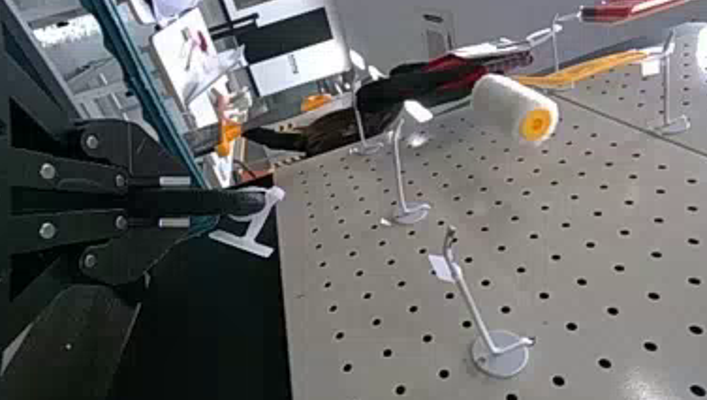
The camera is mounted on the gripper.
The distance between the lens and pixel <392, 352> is 27.8 cm.
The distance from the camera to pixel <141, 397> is 43.9 cm.
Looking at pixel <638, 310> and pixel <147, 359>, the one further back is pixel <147, 359>.
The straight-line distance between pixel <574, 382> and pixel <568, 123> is 33.7 cm.
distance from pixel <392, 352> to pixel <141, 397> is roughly 32.2 cm
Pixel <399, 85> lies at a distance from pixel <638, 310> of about 33.4 cm.
